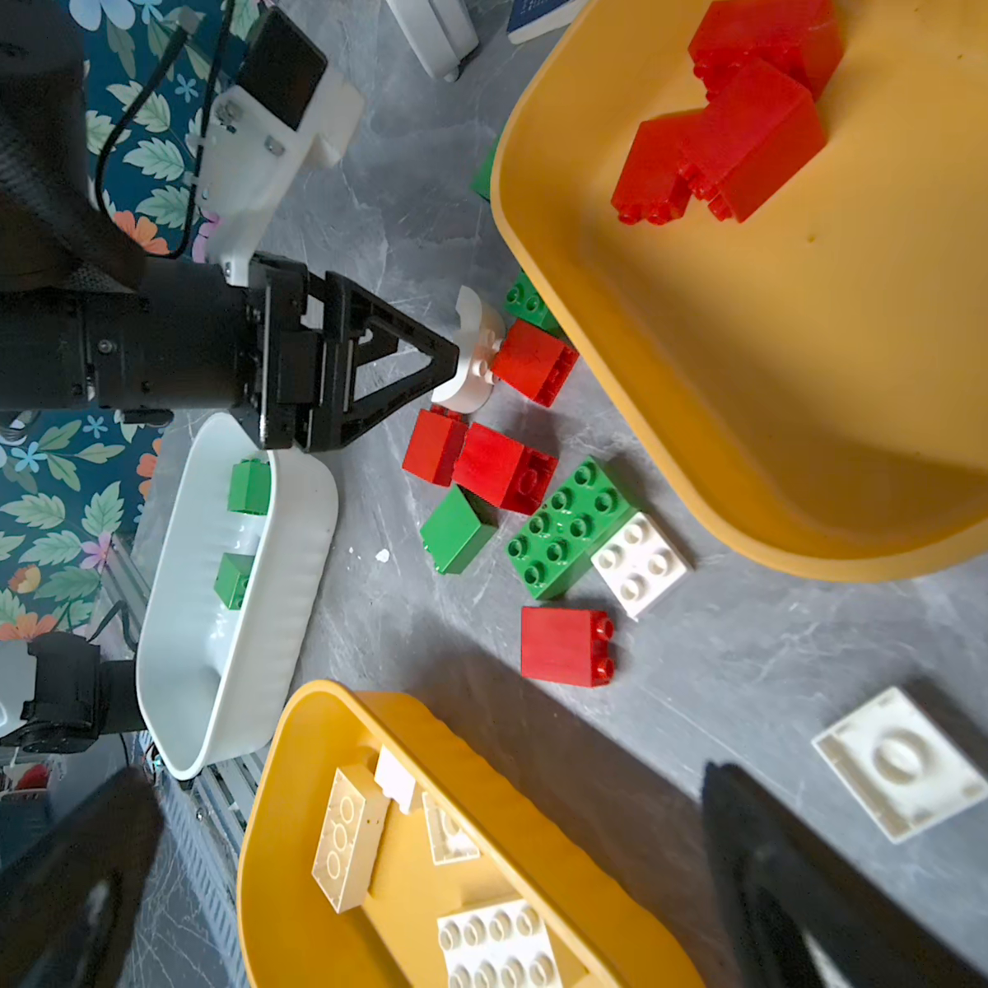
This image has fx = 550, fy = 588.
**Question:** If a printed copy of the photo were rotated by 180 degrees twice, where would the small green brick @ (252, 475) be, right or left?
**Answer:** left

**Question:** For someone looking through this camera's viewfinder, is the small green brick @ (252, 475) on their right or left?
**Answer:** left

**Question:** Pushing it toward the image centre, which direction does the yellow tub @ (889, 368) go: right or left?
**Answer:** left

